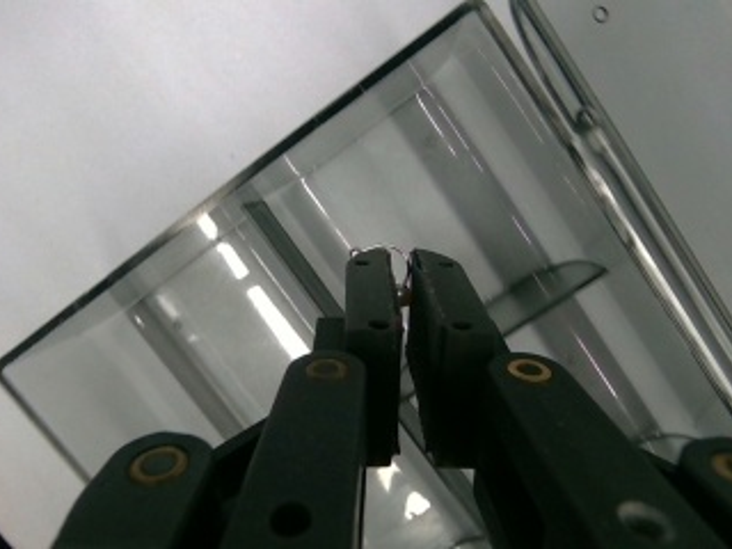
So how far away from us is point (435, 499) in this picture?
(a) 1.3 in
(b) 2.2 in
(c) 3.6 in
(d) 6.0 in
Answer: d
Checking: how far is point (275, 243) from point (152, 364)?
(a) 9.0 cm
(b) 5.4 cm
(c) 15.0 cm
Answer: b
